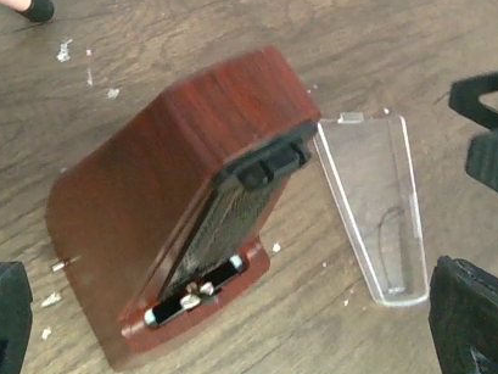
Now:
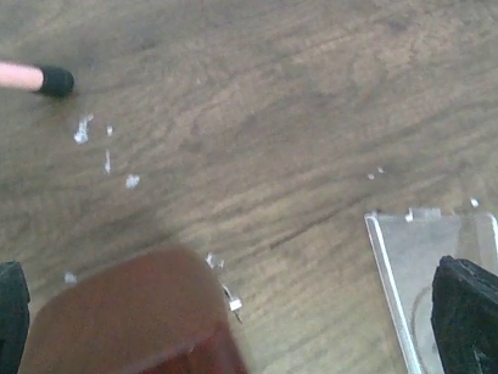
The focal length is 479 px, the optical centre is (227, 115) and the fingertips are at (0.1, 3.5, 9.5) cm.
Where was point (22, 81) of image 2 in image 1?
out of view
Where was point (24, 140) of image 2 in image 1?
[11, 58]
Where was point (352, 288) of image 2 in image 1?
[300, 174]
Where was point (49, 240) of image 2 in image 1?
[43, 141]
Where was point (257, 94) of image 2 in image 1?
[213, 25]
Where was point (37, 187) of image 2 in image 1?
[27, 97]
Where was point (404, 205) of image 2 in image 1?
[336, 112]
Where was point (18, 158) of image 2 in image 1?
[7, 74]
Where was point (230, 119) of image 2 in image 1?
[192, 45]
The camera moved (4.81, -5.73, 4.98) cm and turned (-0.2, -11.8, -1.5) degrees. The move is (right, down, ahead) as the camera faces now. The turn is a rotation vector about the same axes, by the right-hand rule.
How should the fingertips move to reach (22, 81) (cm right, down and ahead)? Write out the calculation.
Same point in image 1: out of view, so can't triangulate
Estimated depth ≈ 27.0 cm
Right of the camera = (x - centre x) * depth / focal length = (22 - 227) * 27.0 / 479 = -11.6 cm
Down from the camera = (y - centre y) * depth / focal length = (81 - 115) * 27.0 / 479 = -1.9 cm
From the fingertips = (right, down, depth) - fingertips = (-11.6, -1.9, 27.0) - (0.1, 3.5, 9.5) = (-11.7, -5.4, 17.5) cm
Between the fingers? no
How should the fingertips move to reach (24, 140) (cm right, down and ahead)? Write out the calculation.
Same point in image 1: (11, 58)
Lens distortion: small
Without the rotation = (11, 58) rotated by (0.2, 11.8, 1.5) degrees = (122, 56)
Shift in x = 122 - 24 = 98 px
Pixels from centre = 122 - 227 = -105 px
Depth = (focal length * move right - pixels from centre * move ahead) / shift = (479 * 4.81 - (-105) * 4.98) / 98 = (2303.99 - (-522.9)) / 98 = 2826.89 / 98 = 28.8 cm
Right of the camera = (x - centre x) * depth / focal length = (24 - 227) * 28.8 / 479 = -12.2 cm
Down from the camera = (y - centre y) * depth / focal length = (140 - 115) * 28.8 / 479 = 1.5 cm
From the fingertips = (right, down, depth) - fingertips = (-12.2, 1.5, 28.8) - (0.1, 3.5, 9.5) = (-12.3, -2.0, 19.3) cm
Between the fingers? no
